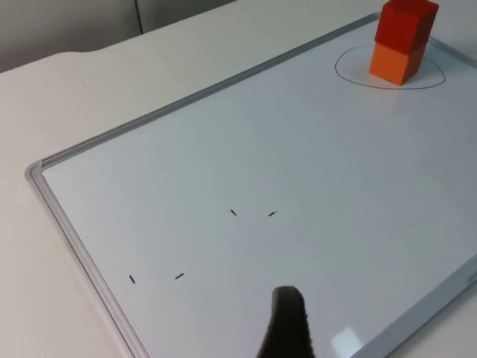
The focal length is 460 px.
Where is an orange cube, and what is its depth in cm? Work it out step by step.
Location: (395, 61)
Edge pixels: (370, 64), (419, 64)
Span in the image = 419 - 370 = 49 px
True span ≈ 6.4 cm
Depth = focal length · true span / span in the image = 460 · 6.4 / 49 = 60.1 cm
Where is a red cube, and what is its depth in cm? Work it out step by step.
Location: (402, 22)
Edge pixels: (381, 15), (430, 31)
Span in the image = √((430 - 381)² + (31 - 15)²) = 52 px
True span ≈ 6.5 cm
Depth = focal length · true span / span in the image = 460 · 6.5 / 52 = 57.5 cm
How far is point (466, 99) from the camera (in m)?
0.604
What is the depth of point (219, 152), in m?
0.550
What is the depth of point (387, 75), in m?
0.622
